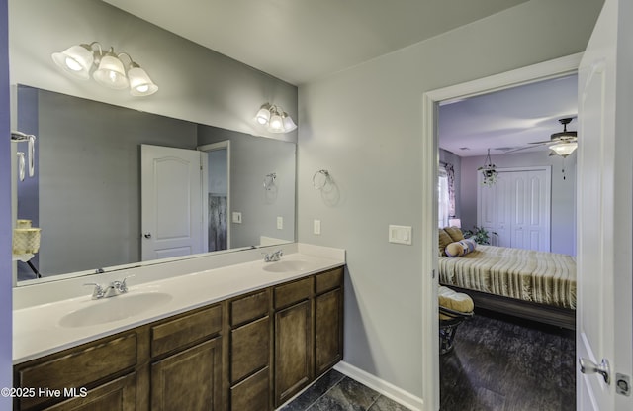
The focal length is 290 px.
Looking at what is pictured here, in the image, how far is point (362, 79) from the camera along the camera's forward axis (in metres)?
2.14

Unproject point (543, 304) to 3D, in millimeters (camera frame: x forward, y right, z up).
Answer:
(2992, 2380, -1037)

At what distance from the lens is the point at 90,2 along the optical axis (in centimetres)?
147

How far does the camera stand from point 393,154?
1994 millimetres

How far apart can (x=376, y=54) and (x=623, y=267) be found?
182cm

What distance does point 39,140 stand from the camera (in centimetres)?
138

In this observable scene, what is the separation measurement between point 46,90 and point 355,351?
2.48 metres

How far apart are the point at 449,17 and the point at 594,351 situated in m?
1.67

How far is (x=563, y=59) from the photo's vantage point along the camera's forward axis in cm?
137

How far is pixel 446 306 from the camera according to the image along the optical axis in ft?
8.21

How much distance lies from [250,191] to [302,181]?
470mm

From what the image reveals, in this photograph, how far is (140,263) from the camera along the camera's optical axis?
1.69 meters

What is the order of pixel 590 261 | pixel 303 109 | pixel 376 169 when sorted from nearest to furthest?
pixel 590 261 < pixel 376 169 < pixel 303 109

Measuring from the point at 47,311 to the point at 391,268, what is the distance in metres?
1.89

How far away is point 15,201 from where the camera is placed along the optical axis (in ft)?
4.27

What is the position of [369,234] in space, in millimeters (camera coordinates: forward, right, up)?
(2137, 396, -215)

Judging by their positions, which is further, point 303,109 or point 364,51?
point 303,109

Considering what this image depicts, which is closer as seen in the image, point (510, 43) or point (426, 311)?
point (510, 43)

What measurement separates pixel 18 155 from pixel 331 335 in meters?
2.12

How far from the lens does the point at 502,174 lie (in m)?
6.07

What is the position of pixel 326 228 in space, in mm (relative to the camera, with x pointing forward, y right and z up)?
(2396, 87, -191)

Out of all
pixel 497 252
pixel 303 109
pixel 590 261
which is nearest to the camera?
pixel 590 261

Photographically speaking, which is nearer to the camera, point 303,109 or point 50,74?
point 50,74
